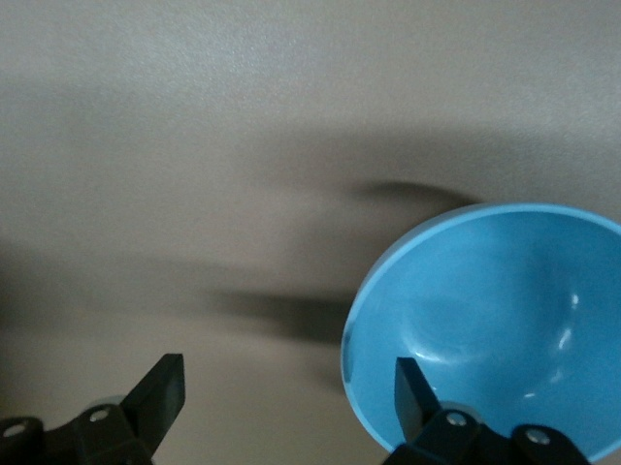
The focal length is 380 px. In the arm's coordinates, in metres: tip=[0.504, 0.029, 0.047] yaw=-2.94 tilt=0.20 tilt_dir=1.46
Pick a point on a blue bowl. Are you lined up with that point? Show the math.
Blue bowl: pixel (499, 294)
Going straight down, the gripper lands at: (301, 319)
Gap right in the picture: about 0.103 m
Gap up in the picture: about 0.022 m
Picture right, in the arm's axes = (cos(yaw), sin(yaw)) = (cos(-2.94), sin(-2.94)) = (-0.980, -0.200)
Picture up, in the arm's axes = (-sin(yaw), cos(yaw)) = (0.200, -0.980)
Move = gap right * picture right + gap up * picture up = 0.103 * (-0.980, -0.200) + 0.022 * (0.200, -0.980) = (-0.097, -0.042) m
New position = tip + move = (0.504, 0.029) + (-0.097, -0.042) = (0.407, -0.013) m
Length of the move = sqrt((-0.097)^2 + (-0.042)^2) = 0.106 m
Lined up (within 0.02 m)? 0.106 >= 0.02, so no
